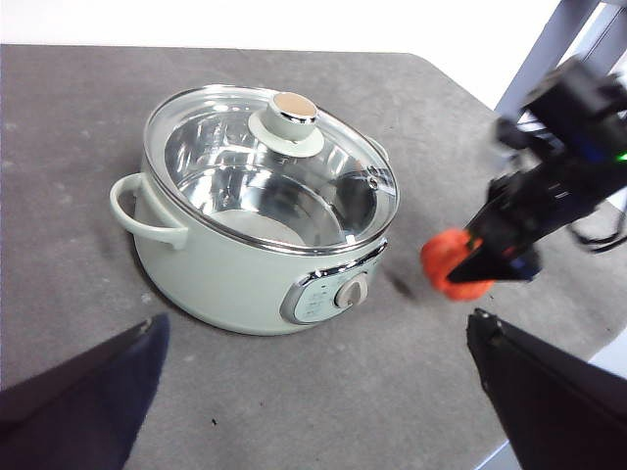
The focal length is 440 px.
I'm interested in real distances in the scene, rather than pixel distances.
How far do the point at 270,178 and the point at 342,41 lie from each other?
2.141 feet

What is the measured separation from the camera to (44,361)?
364mm

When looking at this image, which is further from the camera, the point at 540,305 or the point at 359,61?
the point at 359,61

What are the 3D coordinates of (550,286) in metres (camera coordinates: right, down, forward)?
(0.328, 0.073, 0.640)

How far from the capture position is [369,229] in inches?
15.84

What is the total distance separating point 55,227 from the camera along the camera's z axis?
1.513 ft

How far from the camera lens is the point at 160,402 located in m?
0.370

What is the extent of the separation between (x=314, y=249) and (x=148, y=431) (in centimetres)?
19.5

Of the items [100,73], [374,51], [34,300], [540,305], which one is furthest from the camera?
[374,51]

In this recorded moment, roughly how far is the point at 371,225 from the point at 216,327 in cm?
18.1

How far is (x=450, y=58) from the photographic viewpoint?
130.3cm

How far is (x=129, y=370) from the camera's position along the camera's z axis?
0.106 meters

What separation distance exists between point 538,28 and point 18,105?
1510 millimetres

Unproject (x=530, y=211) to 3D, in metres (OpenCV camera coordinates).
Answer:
(0.190, -0.022, 0.405)

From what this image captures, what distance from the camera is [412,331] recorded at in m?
0.503

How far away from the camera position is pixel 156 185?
0.353 m

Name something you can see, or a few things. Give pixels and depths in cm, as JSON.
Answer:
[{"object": "pot", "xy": [257, 227], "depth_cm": 53.0}]

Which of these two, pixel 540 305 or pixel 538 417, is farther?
pixel 540 305
